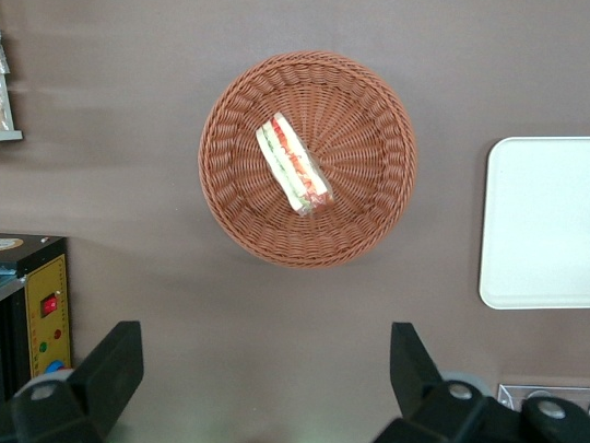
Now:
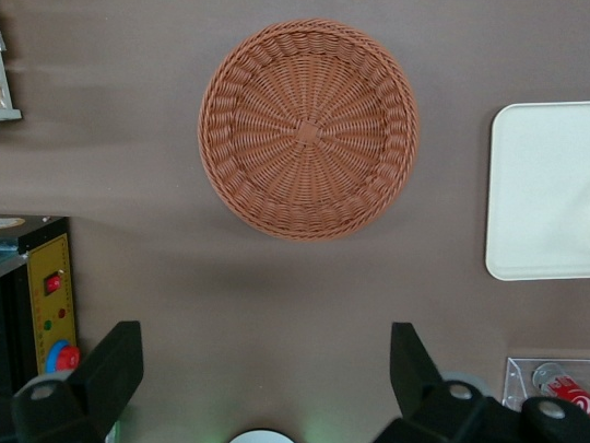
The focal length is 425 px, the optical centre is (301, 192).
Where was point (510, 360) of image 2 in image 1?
[502, 387]
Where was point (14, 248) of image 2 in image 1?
[13, 272]
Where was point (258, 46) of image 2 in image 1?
[260, 76]
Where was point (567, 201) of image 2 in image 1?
[561, 233]
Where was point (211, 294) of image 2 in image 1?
[207, 317]
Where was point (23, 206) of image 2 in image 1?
[21, 225]
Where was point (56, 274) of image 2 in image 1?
[53, 295]
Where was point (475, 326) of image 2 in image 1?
[468, 353]
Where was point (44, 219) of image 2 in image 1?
[42, 240]
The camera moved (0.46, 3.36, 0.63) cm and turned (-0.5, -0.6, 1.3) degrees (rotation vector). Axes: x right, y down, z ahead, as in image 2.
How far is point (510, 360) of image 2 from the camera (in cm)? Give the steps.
In image 1: (502, 387)
Lens distortion: small
With the camera's turn undone = (502, 387) rotated by (0.5, 0.6, -1.3) degrees = (511, 379)
Disparity in y = 379 - 360 = 19 px
Pixels from centre = 379 - 192 = 187 px
Depth = (focal length * move down - pixels from centre * move ahead) / disparity = (425 * 3.36 - 187 * 0.63) / 19 = (1428 - 117.81) / 19 = 1310.19 / 19 = 69.0 cm
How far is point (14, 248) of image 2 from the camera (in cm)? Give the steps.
In image 1: (13, 272)
Lens distortion: small
With the camera's turn undone = (13, 272) rotated by (0.5, 0.6, -1.3) degrees = (22, 274)
Disparity in y = 274 - 248 = 26 px
Pixels from centre = 274 - 192 = 82 px
Depth = (focal length * move down - pixels from centre * move ahead) / disparity = (425 * 3.36 - 82 * 0.63) / 26 = (1428 - 51.66) / 26 = 1376.34 / 26 = 52.9 cm
